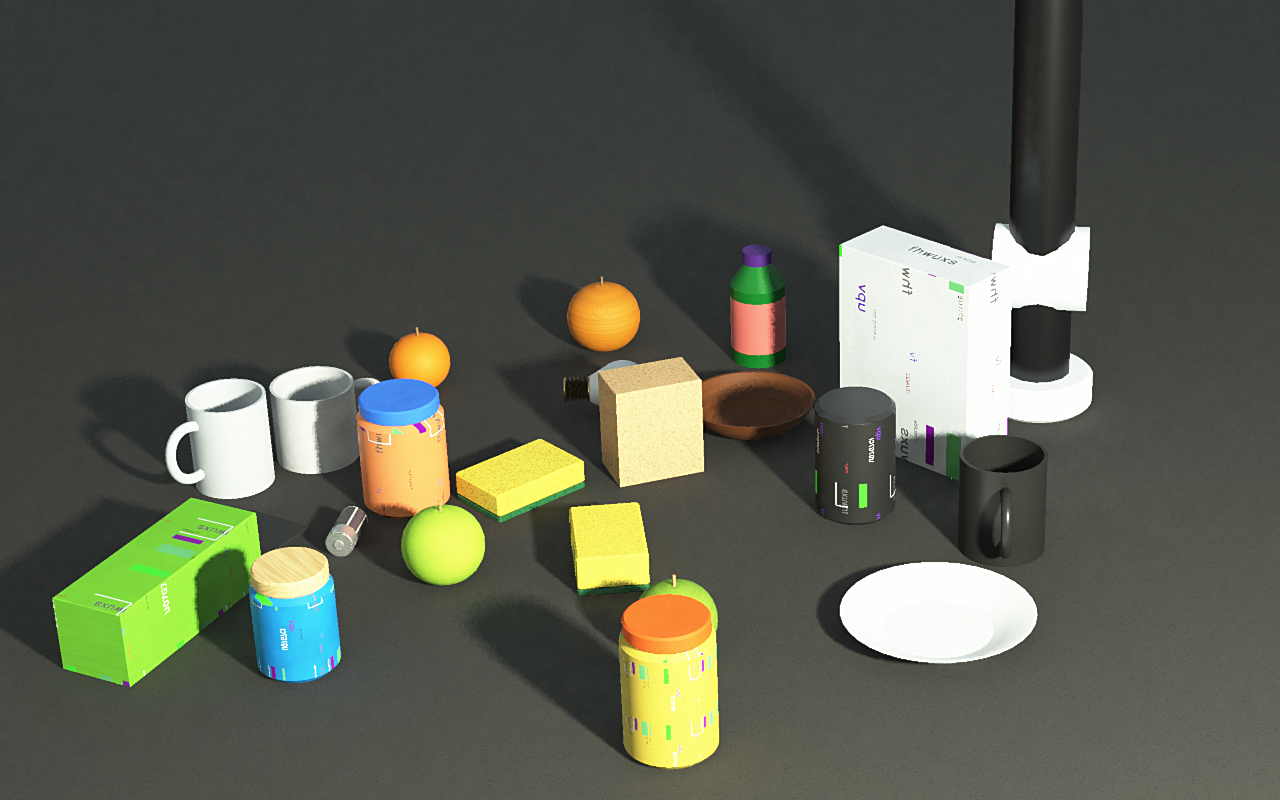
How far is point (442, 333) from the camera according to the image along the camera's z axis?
9.205 ft

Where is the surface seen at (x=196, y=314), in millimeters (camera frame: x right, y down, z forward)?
(-492, -95, 2877)

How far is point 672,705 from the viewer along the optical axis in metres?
2.010

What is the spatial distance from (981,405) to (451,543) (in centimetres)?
52.4

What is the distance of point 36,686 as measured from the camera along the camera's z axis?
2.190 meters

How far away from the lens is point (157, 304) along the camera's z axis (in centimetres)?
290.6

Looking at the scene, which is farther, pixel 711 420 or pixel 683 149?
pixel 683 149

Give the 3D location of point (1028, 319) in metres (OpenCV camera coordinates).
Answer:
(0.380, -0.079, 2.535)

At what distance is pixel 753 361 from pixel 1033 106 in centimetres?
43.0

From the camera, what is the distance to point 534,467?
96.55 inches

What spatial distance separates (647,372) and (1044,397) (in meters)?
0.397

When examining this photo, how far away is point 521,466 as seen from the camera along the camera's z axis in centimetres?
245.5

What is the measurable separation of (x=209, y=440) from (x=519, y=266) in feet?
1.989

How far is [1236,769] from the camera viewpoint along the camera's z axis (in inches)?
79.27

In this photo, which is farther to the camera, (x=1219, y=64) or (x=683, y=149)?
(x=1219, y=64)

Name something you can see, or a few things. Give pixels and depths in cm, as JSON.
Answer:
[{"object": "sponge", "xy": [609, 549], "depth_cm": 228.7}]

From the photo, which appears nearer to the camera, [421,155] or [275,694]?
[275,694]

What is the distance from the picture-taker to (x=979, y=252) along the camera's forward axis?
295.0 centimetres
